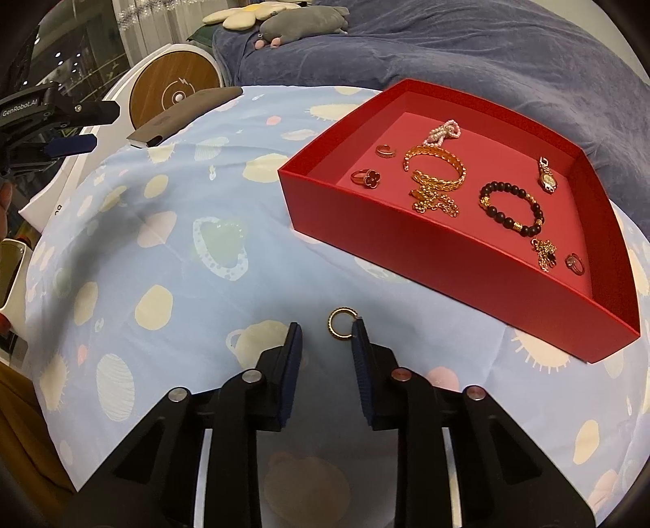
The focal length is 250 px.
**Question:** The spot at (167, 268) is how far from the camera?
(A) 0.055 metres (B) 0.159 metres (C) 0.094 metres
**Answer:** B

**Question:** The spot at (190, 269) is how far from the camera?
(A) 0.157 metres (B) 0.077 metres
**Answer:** A

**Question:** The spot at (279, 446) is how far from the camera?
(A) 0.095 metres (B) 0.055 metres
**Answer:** A

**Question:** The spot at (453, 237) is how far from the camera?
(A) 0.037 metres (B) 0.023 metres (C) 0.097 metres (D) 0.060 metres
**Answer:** C

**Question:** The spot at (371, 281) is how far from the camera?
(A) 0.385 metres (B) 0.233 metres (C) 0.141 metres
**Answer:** C

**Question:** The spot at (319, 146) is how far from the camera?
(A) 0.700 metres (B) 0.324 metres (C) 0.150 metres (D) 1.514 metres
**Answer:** C

